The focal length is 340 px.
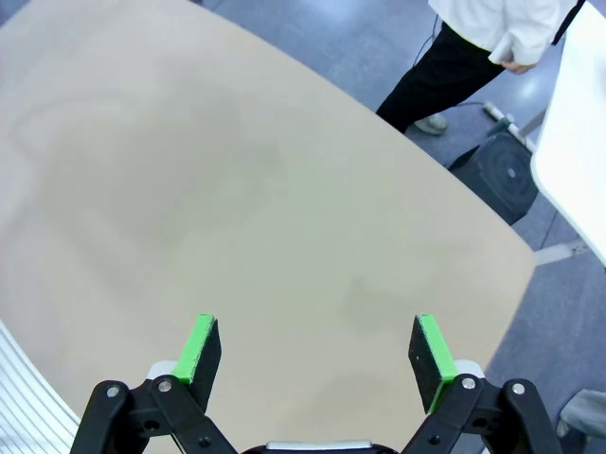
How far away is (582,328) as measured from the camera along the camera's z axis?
1391 mm

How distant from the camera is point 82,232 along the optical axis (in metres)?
0.394

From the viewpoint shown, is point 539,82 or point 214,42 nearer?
point 214,42

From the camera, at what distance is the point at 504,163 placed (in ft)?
3.442

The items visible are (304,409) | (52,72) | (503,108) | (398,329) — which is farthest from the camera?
(503,108)

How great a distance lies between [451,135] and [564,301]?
107.1 cm

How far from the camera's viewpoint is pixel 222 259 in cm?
40.8

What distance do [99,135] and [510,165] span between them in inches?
47.68

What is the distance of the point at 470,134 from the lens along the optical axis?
157.6 cm

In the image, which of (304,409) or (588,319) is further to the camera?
(588,319)

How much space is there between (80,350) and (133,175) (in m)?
0.245

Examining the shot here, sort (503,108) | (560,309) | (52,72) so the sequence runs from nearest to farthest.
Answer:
(52,72), (560,309), (503,108)

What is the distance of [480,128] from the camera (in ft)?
5.249

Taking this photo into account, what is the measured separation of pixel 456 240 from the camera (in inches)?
17.75

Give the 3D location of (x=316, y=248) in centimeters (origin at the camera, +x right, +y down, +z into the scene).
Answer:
(1.5, 1.7, 42.5)

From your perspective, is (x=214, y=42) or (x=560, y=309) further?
(x=560, y=309)

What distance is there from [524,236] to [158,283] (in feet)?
5.422

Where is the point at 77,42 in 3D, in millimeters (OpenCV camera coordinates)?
(-425, -359, 464)

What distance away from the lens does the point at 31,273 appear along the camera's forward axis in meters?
0.370

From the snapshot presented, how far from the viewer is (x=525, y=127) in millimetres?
1492

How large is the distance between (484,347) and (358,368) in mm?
187

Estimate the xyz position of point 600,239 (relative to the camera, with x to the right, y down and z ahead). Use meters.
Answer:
(0.590, 0.011, 0.499)

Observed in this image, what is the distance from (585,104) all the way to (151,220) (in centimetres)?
95.4
